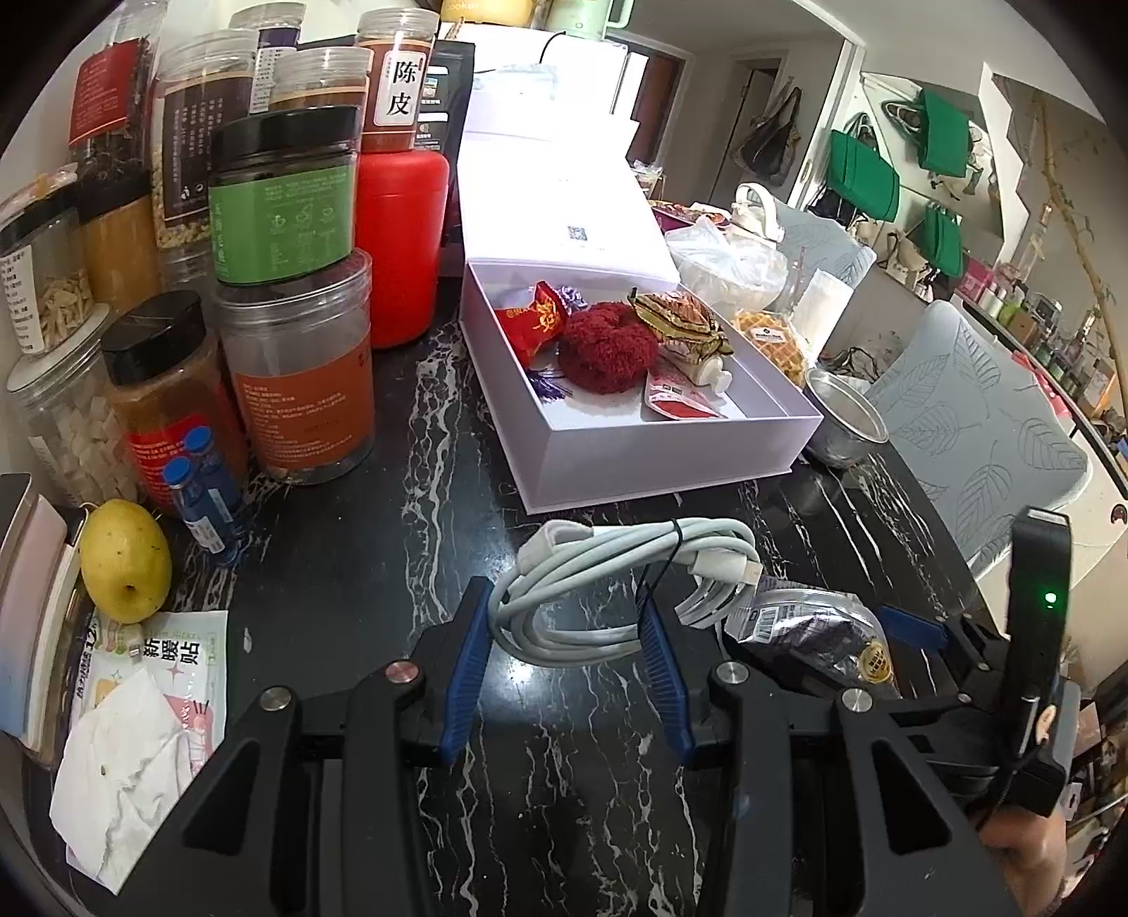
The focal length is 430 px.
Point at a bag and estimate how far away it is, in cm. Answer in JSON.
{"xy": [859, 173], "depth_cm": 120.6}
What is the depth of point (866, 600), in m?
0.242
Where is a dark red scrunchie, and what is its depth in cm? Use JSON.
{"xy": [608, 351], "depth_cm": 28.9}
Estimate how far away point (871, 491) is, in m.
0.336
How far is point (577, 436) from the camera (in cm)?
20.5
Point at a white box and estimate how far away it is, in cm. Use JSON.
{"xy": [589, 450], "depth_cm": 21.6}
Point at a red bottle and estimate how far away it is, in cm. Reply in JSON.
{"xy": [401, 189], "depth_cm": 22.6}
